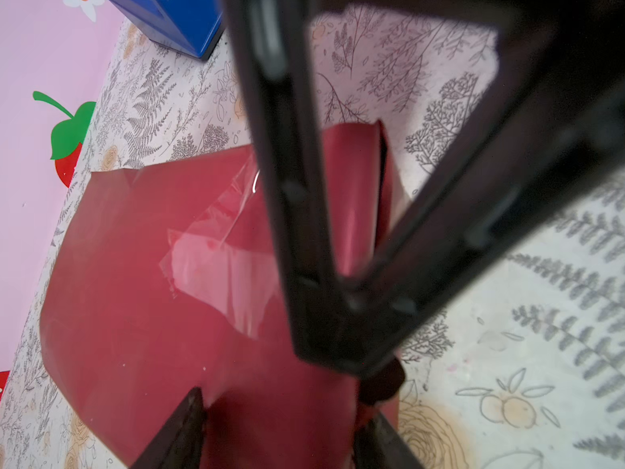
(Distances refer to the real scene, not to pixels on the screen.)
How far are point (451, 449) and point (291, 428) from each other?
0.287 feet

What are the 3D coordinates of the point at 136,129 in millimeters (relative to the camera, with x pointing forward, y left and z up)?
(322, 224, 124)

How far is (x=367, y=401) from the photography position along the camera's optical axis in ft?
0.243

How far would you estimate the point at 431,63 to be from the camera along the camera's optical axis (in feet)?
0.553

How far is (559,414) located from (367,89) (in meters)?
0.176

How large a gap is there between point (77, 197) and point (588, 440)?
0.530 metres

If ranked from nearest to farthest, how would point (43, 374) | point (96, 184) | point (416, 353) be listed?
point (416, 353) → point (96, 184) → point (43, 374)

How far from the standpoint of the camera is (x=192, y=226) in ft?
0.369

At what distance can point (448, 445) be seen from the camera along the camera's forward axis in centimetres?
12.1

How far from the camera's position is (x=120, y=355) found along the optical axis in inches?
4.59

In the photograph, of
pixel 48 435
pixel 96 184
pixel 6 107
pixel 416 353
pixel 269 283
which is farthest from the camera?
pixel 6 107

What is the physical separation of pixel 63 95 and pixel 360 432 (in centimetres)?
58.4

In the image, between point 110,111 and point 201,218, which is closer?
point 201,218

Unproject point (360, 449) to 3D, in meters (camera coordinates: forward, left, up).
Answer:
(0.077, -0.014, -0.058)

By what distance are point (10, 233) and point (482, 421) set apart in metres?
0.588

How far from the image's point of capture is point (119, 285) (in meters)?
0.126

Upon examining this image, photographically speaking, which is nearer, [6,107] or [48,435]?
[48,435]

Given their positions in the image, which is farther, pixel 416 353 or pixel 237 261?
pixel 416 353

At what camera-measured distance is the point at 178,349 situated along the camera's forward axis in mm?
103

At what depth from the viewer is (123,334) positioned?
0.119 meters

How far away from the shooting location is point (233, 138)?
23.2 cm

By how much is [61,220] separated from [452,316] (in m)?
0.518

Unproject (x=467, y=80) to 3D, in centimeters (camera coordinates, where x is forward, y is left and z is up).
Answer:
(15.7, -8.0, 7.5)
